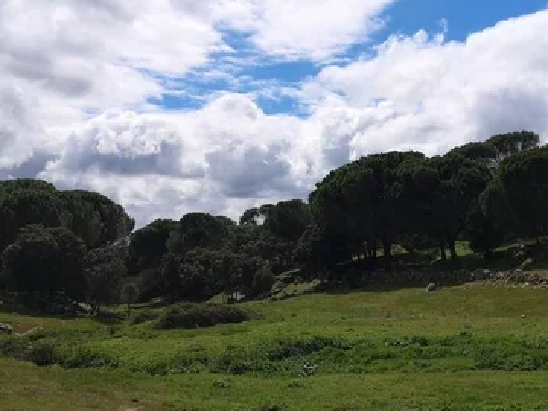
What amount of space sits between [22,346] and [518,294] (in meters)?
39.1

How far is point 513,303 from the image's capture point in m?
54.3

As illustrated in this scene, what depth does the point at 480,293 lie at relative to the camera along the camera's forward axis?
202ft

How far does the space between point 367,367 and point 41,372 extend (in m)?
16.3

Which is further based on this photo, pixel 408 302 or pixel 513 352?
pixel 408 302

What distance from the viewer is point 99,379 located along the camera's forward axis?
3345cm

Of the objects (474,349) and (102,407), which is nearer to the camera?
(102,407)

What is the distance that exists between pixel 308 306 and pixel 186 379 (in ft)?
116

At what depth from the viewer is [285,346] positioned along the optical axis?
37899mm

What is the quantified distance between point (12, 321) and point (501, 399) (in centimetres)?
5500

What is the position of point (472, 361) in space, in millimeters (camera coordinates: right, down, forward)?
(9464, 7447, 31933)

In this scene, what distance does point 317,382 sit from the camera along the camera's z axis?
30.1m

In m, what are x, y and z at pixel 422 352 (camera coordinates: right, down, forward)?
(7.53, 7.45, 34.18)

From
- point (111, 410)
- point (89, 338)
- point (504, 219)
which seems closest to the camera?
point (111, 410)

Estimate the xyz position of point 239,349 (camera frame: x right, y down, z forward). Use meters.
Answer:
(-1.82, 7.83, 37.60)

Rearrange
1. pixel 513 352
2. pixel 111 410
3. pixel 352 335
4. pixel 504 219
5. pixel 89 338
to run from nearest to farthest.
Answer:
pixel 111 410 → pixel 513 352 → pixel 352 335 → pixel 89 338 → pixel 504 219

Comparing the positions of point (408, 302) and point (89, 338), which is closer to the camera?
point (89, 338)

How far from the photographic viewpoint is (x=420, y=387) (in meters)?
27.1

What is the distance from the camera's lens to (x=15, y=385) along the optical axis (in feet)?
98.1

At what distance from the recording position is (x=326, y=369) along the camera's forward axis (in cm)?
3399

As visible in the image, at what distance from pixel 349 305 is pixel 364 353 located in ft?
103

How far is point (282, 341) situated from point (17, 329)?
3227cm

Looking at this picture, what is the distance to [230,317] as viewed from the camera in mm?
54579
